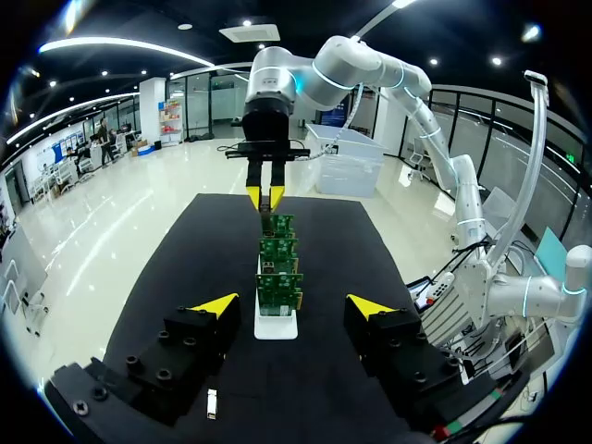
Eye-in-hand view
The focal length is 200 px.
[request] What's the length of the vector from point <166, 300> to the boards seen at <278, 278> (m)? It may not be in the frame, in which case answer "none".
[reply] 0.29 m.
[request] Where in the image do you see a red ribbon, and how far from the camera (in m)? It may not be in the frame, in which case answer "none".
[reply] none
